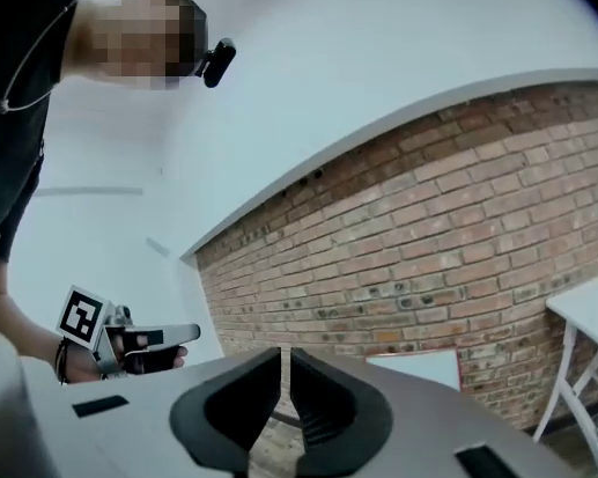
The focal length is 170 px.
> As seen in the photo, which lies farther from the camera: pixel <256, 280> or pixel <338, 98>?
Pixel <256, 280>
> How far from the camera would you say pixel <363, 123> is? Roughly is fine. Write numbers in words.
Forty-eight centimetres
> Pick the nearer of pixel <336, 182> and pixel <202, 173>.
Pixel <336, 182>
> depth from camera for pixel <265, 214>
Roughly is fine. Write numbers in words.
Ninety centimetres
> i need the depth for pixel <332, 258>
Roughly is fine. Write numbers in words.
Seventy centimetres
